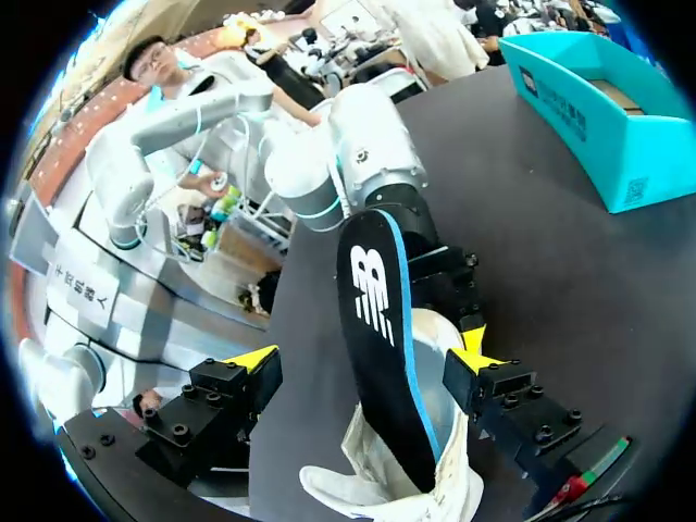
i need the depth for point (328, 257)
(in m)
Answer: 0.444
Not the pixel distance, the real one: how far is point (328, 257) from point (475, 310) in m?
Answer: 0.315
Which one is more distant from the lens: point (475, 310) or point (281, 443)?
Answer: point (281, 443)
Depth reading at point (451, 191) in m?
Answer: 0.324
